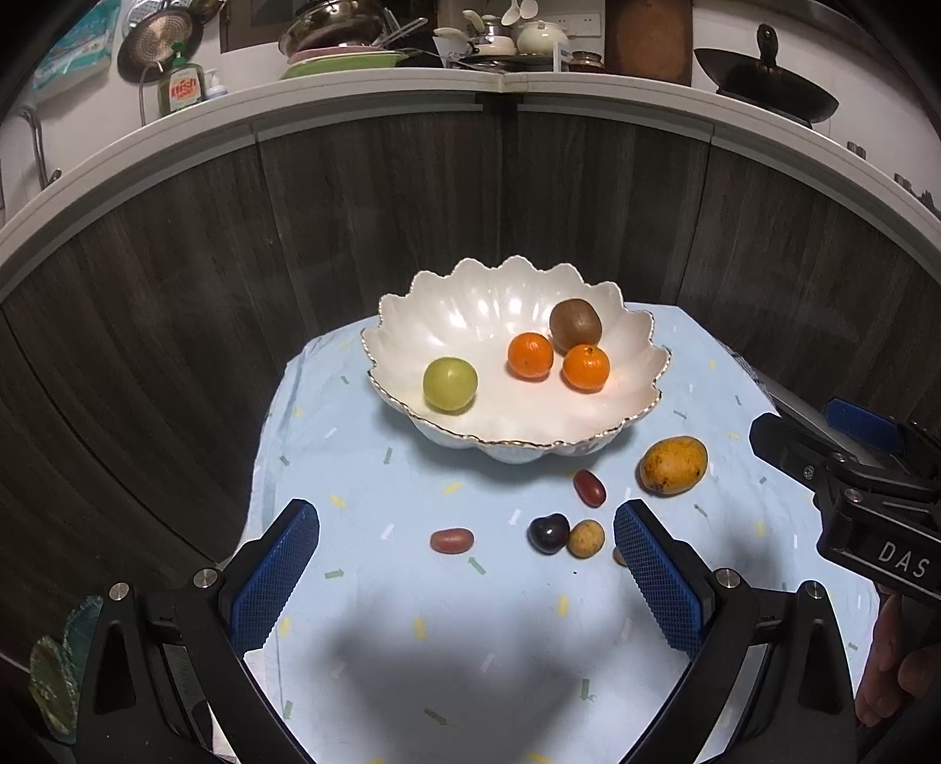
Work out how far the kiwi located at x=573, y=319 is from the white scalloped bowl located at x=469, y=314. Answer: Around 13 centimetres.
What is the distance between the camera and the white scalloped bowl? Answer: Around 42 centimetres.
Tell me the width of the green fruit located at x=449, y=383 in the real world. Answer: Around 5 centimetres.
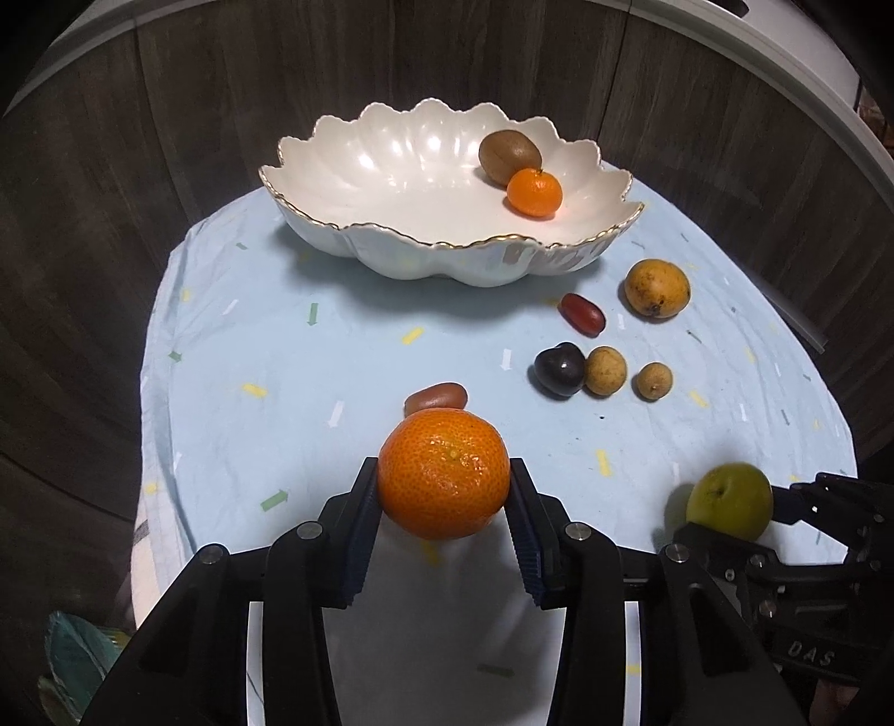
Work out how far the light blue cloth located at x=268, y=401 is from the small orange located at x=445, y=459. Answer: Around 11 centimetres.
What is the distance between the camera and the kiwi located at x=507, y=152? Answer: Around 25 centimetres.
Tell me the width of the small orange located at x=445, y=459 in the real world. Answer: Around 4 centimetres.
